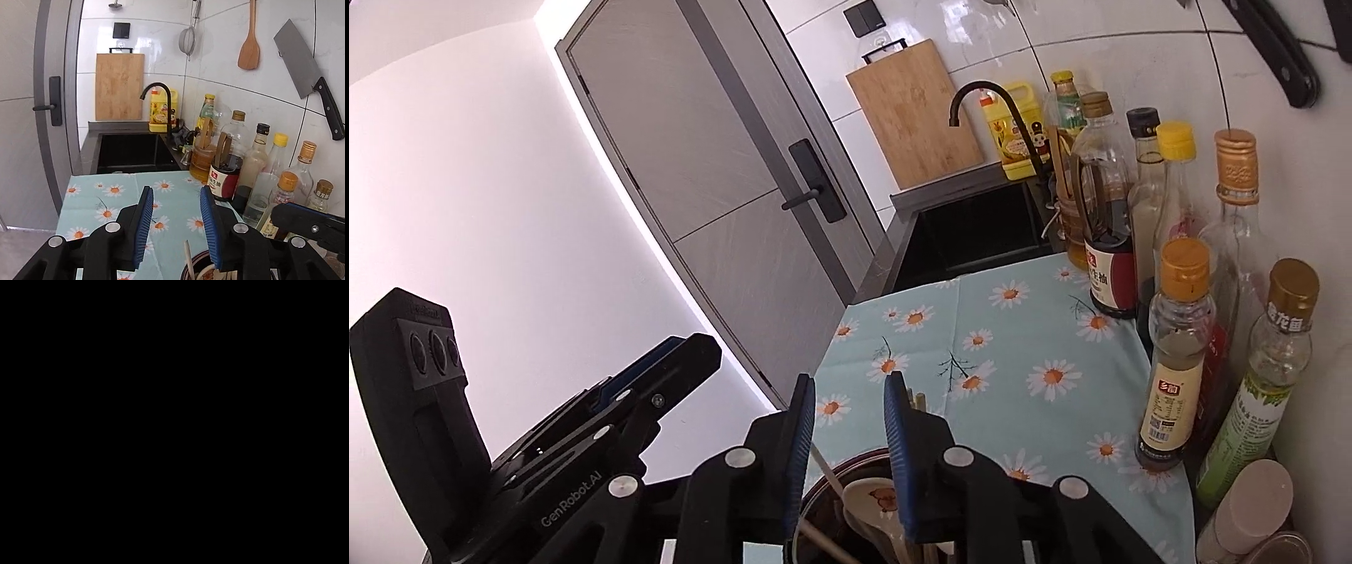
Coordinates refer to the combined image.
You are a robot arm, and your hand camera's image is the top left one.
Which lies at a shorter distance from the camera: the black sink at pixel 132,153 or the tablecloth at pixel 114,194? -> The tablecloth.
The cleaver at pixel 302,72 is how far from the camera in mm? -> Around 330 mm.
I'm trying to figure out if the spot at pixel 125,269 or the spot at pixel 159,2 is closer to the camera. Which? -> The spot at pixel 125,269.
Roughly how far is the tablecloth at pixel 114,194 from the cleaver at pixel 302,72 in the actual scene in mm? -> Around 575 mm.
